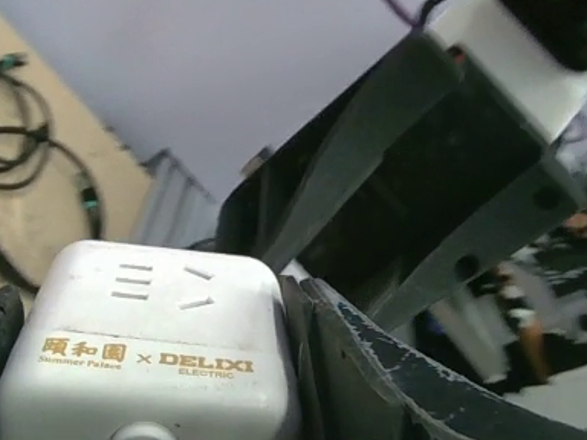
**Question:** depth from camera for the spot at pixel (404, 144)
(Unit: cm) Return JSON.
**Answer:** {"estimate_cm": 22.5}

**Question:** Assess if the spot at pixel (280, 219) is at a larger distance from the camera than the spot at pixel (418, 330). Return JSON.
**Answer:** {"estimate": false}

**Question:** Along the viewing direction, how far away is the spot at pixel (358, 167) in cm? Return JSON.
**Answer:** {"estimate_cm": 20.9}

**Question:** Guess how far the spot at pixel (486, 159) is from the lens. (Unit: cm) Return JSON.
**Answer:** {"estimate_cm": 22.1}

**Question:** What's the camera's distance to the spot at pixel (28, 281) in cm? Return JSON.
**Answer:** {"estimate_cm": 50.5}

**Question:** Looking at this photo, what's the depth of the spot at pixel (292, 433) in cm? Return JSON.
**Answer:** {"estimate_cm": 11.5}

**Question:** Say how far the spot at pixel (280, 219) is from the spot at pixel (28, 281). (Unit: cm) Return JSON.
**Answer:** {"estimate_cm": 36.5}

